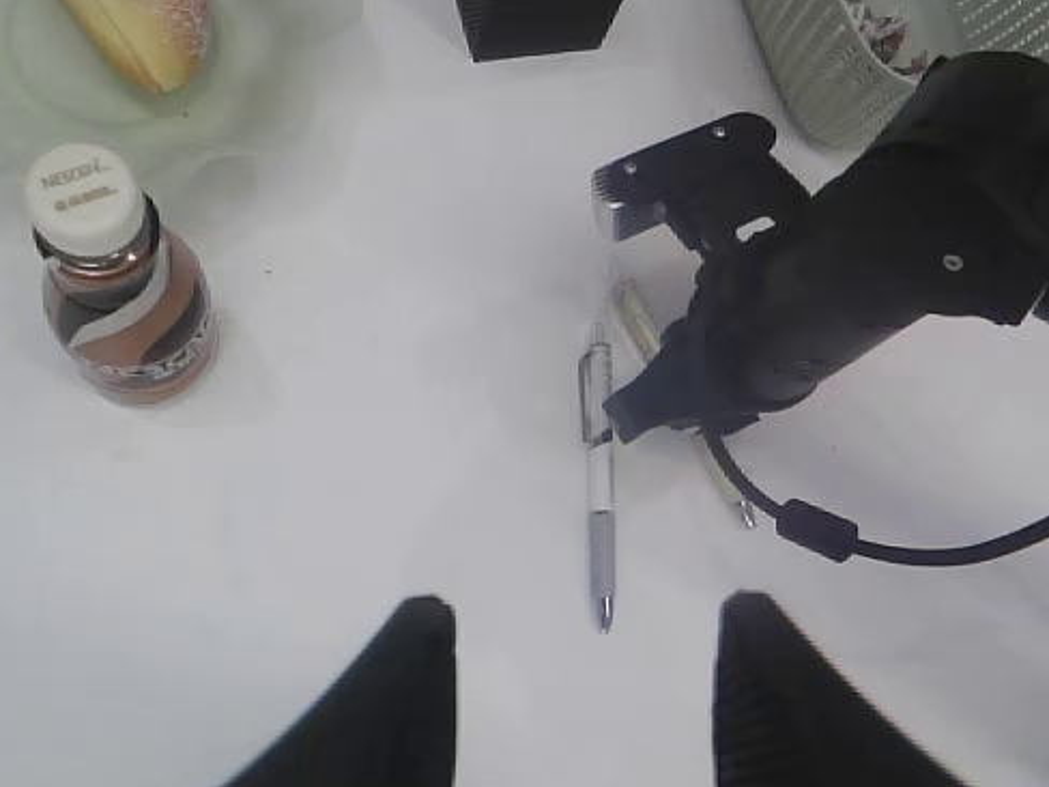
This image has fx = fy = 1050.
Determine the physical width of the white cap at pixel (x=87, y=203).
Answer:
About 3.1 centimetres across.
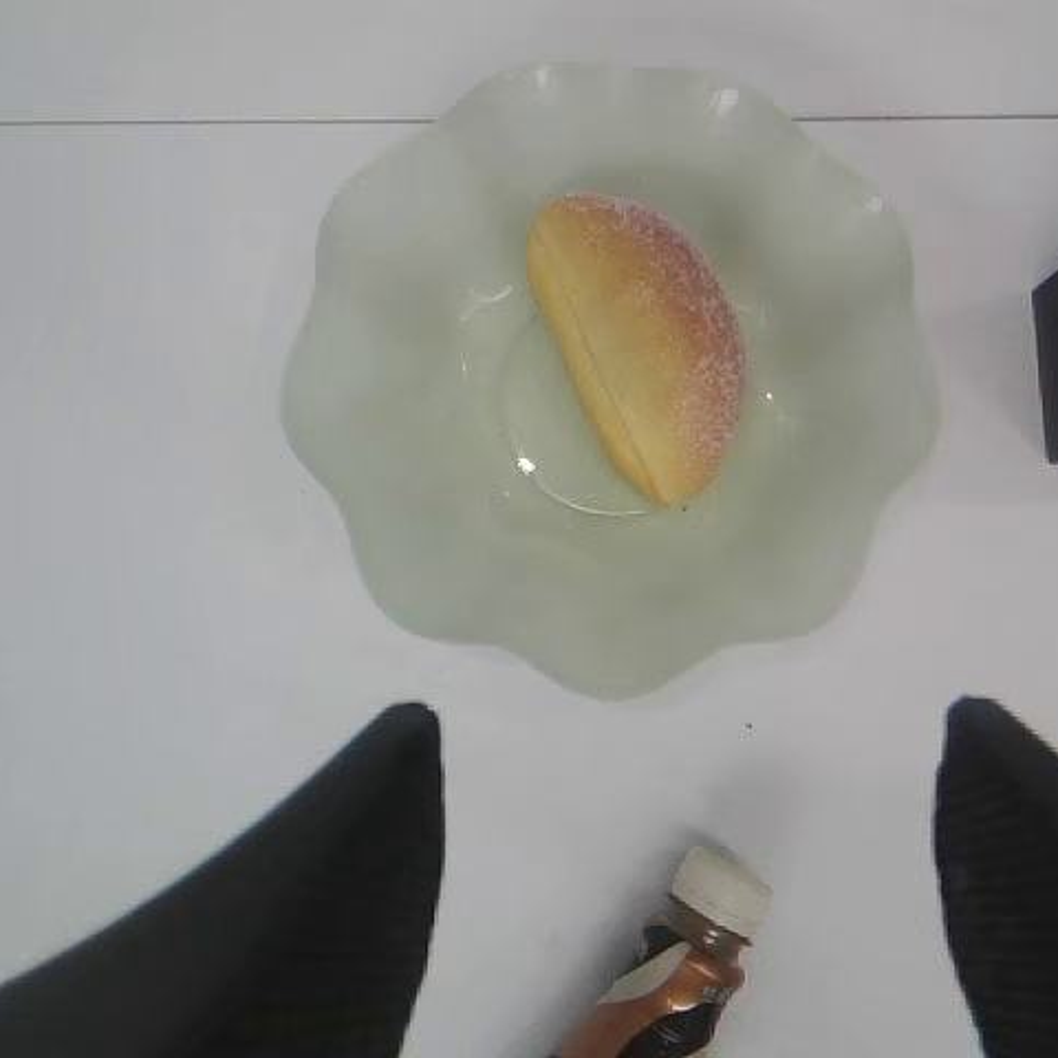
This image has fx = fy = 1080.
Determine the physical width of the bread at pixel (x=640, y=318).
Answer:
About 5.8 centimetres across.
